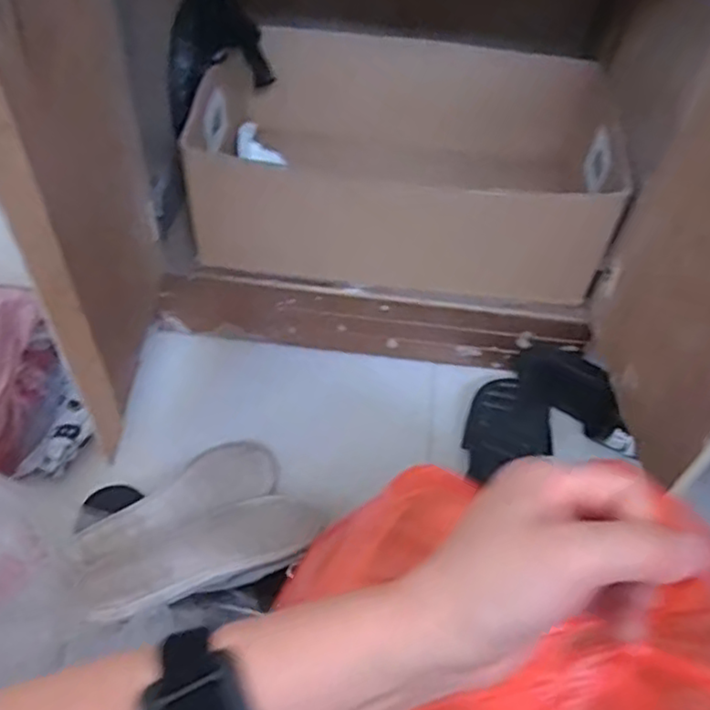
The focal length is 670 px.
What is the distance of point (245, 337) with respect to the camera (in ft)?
3.204

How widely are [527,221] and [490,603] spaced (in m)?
0.738

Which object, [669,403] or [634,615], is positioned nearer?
[634,615]

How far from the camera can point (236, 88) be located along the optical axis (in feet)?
3.171

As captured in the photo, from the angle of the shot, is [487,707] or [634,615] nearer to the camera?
[634,615]

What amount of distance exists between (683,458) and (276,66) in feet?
2.414

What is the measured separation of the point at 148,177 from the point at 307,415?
1.212 ft

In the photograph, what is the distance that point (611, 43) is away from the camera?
0.890 m

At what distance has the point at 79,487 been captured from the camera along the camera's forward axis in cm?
80.5

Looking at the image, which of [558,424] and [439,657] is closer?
[439,657]

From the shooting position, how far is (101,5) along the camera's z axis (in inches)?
23.23

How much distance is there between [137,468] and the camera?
0.841 meters

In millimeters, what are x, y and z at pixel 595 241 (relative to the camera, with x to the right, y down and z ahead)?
(321, -152, 894)

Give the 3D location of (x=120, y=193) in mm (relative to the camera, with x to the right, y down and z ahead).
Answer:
(-233, -160, 668)

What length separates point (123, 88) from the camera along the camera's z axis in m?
0.667

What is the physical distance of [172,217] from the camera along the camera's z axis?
88.5 cm

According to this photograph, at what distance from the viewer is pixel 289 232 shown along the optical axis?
87.5cm

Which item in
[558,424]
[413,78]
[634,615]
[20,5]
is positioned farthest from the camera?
[413,78]

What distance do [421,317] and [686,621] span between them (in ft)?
1.868

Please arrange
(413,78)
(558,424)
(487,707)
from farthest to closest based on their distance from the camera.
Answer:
(413,78)
(558,424)
(487,707)

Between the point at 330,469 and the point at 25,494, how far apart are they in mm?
369

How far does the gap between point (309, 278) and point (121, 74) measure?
12.92 inches

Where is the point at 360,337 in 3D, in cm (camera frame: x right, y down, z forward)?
(0.7, -2.5, 93.3)
